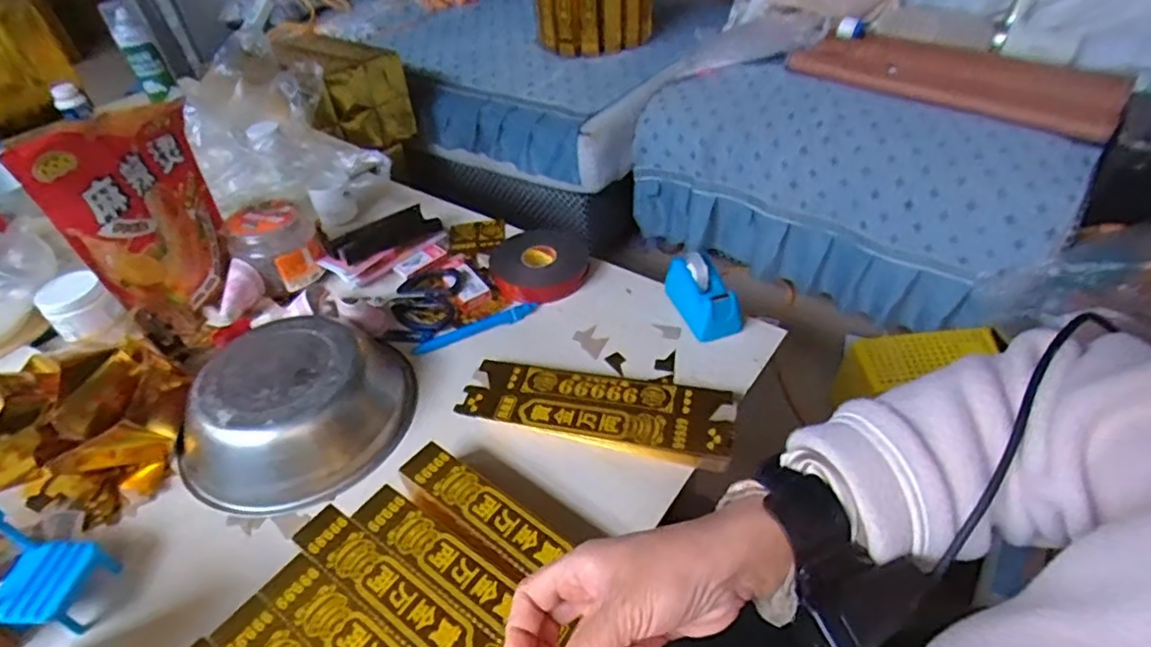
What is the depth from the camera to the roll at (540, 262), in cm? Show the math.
Edges: (488, 266), (590, 266)
Actual span across the line of sight: about 14.0 cm
Apparent span = 590 - 488 = 102 px
Focal length: about 610 px
Distance = focal length * actual span / apparent span = 610 * 14.0 / 102 = 83.7 cm
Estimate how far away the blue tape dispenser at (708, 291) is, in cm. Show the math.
Edges: (676, 255), (729, 336)
Actual span across the line of sight: about 11.8 cm
Apparent span = sqrt((729 - 676)^2 + (336 - 255)^2) = 97 px
Distance = focal length * actual span / apparent span = 610 * 11.8 / 97 = 74.2 cm
